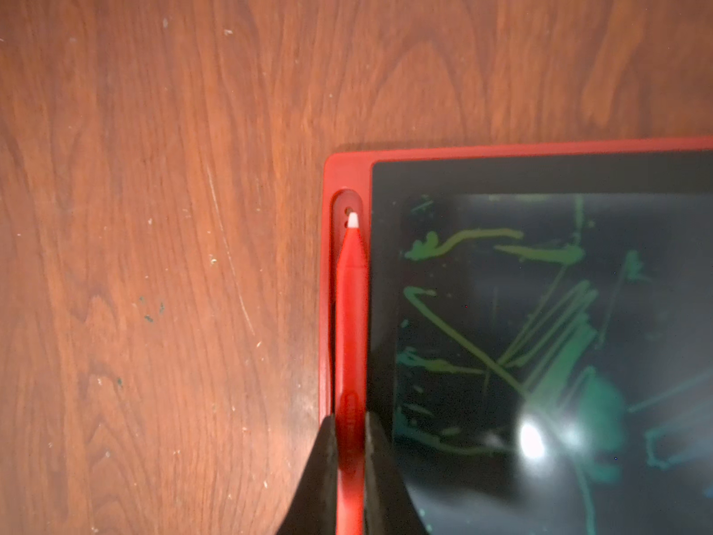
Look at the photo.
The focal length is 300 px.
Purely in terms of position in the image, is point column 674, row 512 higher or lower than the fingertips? lower
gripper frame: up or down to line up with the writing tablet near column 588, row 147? up
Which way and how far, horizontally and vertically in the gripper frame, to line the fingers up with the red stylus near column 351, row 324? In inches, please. left by 0.1 inches / up by 1.4 inches
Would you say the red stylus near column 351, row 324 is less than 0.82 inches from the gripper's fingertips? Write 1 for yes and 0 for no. 0
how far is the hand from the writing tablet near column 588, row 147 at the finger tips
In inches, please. 3.9 inches
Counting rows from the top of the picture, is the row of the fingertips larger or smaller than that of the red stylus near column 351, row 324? larger
